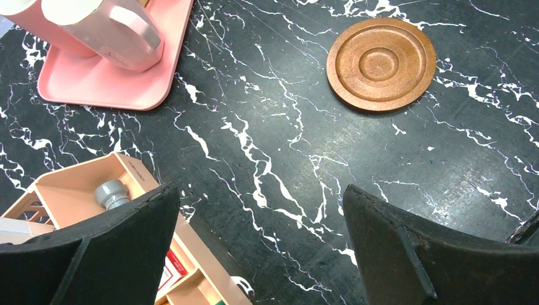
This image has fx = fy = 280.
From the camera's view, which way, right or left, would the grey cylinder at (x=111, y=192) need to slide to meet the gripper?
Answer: right
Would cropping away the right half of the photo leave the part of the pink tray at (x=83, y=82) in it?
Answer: yes
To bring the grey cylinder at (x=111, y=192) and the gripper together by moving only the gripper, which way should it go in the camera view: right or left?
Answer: left
